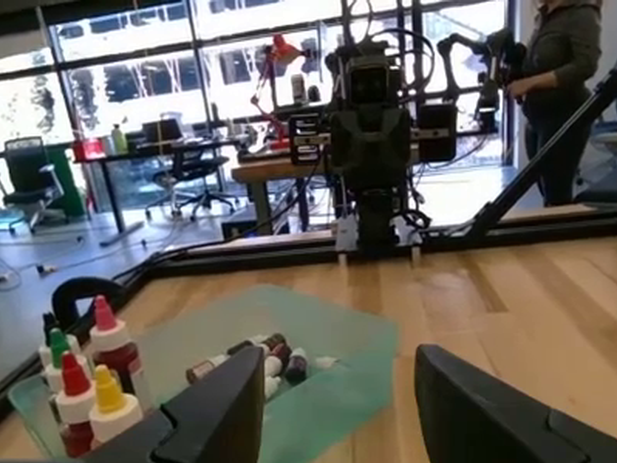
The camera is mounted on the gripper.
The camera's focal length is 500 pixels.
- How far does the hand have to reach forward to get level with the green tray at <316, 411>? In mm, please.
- Around 200 millimeters
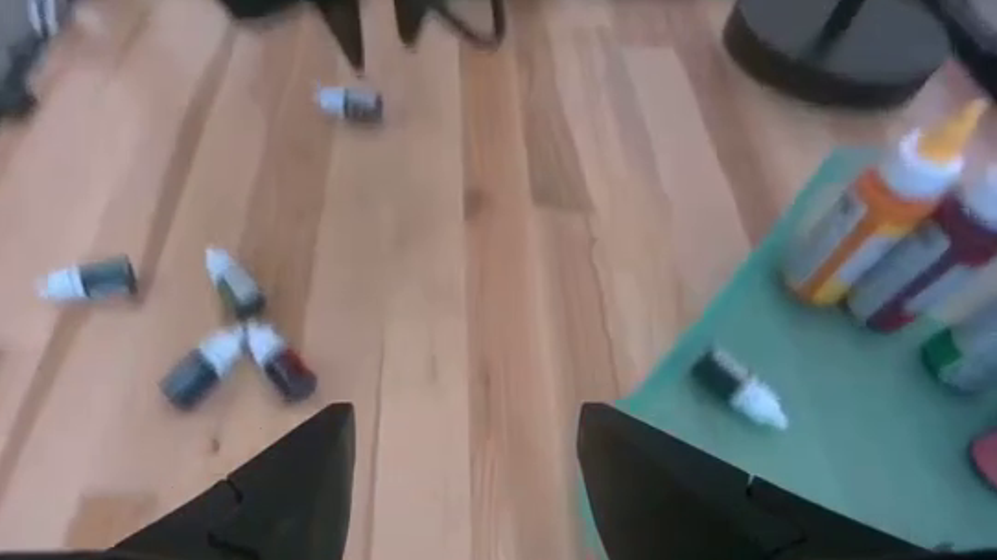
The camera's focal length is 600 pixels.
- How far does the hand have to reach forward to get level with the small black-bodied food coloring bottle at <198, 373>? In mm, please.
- Around 165 millimeters
